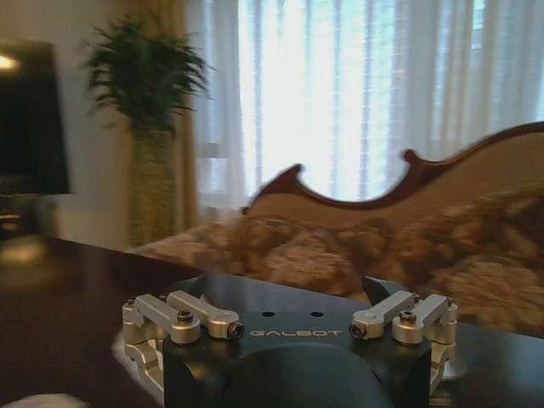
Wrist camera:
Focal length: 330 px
Which is the more distant of pixel (341, 293) and pixel (242, 259)?
pixel (242, 259)

Which is at a greater distance from the camera, pixel (382, 24) or pixel (485, 190)?
pixel (382, 24)

What distance separates pixel (348, 18) from the camera? No need to be exact.
approx. 203 cm

How far is it from pixel (348, 18) over to pixel (242, 259)? No need to be exact.
approx. 160 cm

Checking: how far is pixel (372, 165) from my camera right now? No need to be exact.
approx. 211 cm

Compute the norm of the vector from pixel (372, 165) to pixel (485, 190). No need to be exact.
approx. 86 cm

